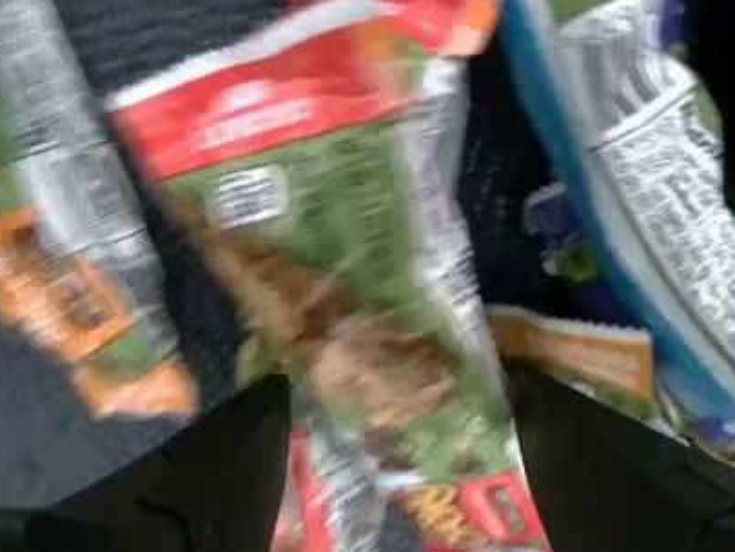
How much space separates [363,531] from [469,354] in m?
0.054

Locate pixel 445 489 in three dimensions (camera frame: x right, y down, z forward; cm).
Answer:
(1.5, 4.2, 11.5)

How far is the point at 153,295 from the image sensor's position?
4.55 inches

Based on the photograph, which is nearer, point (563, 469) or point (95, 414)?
point (563, 469)

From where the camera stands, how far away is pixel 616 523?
7.3 cm

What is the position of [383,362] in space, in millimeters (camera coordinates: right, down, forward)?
(3, 14, 95)

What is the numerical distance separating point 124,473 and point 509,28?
0.088m

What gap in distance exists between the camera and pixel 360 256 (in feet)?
0.282

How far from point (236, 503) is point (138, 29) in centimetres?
9.0

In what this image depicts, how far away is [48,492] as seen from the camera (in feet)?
0.476

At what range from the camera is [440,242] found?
0.087 metres

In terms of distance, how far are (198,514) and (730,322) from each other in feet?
0.311

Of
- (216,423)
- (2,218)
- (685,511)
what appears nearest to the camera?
(685,511)

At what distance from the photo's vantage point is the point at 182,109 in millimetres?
81

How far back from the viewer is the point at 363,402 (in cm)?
9.9

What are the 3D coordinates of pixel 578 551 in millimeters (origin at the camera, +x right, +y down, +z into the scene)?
(30, 39, 82)

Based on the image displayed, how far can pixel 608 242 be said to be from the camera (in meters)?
0.105

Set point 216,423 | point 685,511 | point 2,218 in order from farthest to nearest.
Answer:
point 2,218 → point 216,423 → point 685,511

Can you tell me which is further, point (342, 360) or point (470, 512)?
point (470, 512)

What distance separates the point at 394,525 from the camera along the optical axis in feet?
0.506

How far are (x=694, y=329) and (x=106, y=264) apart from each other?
10.8cm
